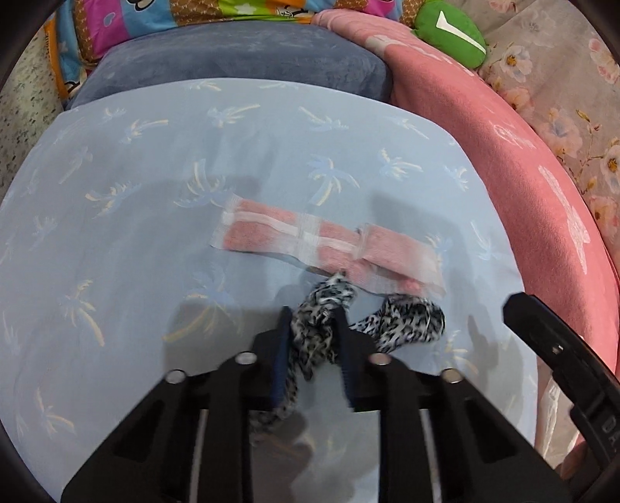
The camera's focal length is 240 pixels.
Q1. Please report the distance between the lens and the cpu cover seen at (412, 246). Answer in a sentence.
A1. No cpu cover in view, so I can't say.

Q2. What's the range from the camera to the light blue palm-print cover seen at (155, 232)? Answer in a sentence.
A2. From the viewpoint of this photo, the light blue palm-print cover seen at (155, 232) is 12.6cm away.

